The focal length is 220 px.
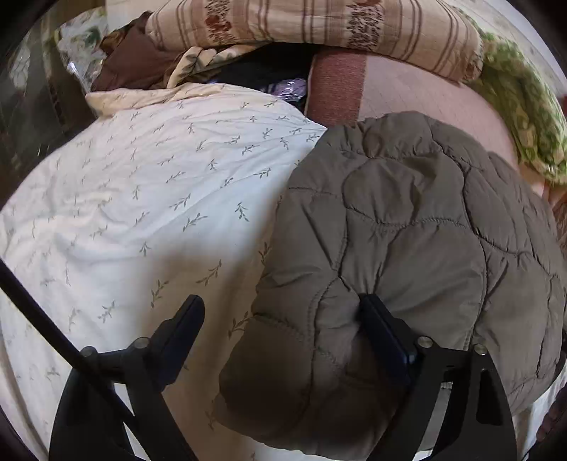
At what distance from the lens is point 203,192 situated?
22.2cm

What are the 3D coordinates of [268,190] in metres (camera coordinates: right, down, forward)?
(-0.016, -0.052, 0.236)

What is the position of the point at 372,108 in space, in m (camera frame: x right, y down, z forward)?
(0.169, -0.239, 0.329)

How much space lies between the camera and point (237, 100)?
0.345 m

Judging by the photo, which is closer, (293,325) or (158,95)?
(293,325)

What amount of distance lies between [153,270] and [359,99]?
0.416 metres

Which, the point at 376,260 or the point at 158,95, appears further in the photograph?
the point at 158,95

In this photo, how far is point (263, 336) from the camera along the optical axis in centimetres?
9.9

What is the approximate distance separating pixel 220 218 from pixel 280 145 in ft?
0.496

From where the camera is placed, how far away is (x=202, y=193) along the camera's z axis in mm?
221

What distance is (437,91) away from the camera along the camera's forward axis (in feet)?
0.913

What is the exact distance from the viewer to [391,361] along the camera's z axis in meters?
0.068

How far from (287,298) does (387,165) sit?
12.2 centimetres

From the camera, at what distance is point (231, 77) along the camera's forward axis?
0.379 metres

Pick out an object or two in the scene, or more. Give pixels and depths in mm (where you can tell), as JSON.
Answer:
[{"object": "sheet", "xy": [149, 184], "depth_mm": 226}, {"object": "striped cushion", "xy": [319, 28]}, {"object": "quilted olive jacket", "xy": [407, 227]}]

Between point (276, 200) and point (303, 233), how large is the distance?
0.114m

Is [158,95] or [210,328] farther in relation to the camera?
[158,95]

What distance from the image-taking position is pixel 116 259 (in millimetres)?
163
